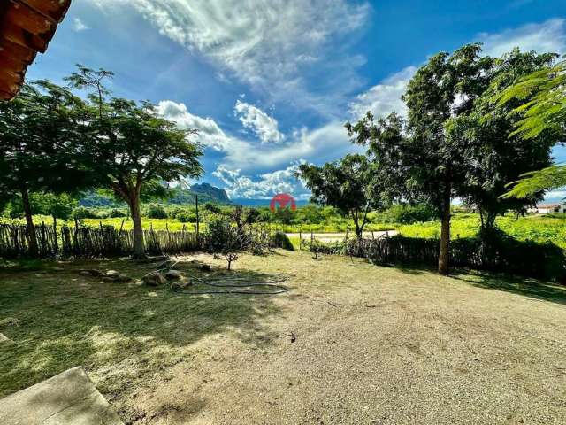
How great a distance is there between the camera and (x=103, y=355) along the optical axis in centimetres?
288

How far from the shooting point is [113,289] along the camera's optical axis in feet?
18.4

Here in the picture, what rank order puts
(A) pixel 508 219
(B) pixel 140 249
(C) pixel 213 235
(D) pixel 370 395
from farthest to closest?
(A) pixel 508 219 → (C) pixel 213 235 → (B) pixel 140 249 → (D) pixel 370 395

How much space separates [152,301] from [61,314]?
4.66 feet

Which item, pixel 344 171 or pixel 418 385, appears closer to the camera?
pixel 418 385

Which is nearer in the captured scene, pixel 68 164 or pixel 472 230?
pixel 68 164

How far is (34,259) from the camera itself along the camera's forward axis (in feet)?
27.2

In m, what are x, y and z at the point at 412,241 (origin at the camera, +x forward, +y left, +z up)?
(10.69, -6.17, -1.37)

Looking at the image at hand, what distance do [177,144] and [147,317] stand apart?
262 inches

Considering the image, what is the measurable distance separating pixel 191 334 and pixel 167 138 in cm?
721

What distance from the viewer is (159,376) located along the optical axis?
99.9 inches

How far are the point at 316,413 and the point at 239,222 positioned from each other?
10.0 meters

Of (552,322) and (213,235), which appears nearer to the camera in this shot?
(552,322)

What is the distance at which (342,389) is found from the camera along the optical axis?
96.4 inches

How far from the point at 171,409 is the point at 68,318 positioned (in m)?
3.23

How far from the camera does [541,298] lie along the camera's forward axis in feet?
20.4

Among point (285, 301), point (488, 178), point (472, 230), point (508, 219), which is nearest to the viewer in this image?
point (285, 301)

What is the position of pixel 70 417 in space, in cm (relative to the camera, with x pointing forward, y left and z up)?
(171, 162, -156)

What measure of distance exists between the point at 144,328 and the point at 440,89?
10341mm

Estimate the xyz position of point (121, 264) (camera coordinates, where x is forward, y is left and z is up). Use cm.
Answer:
(862, 620, -199)

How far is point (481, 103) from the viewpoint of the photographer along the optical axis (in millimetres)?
5922

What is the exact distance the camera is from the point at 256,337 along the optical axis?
3525 mm

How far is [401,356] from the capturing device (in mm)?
3104
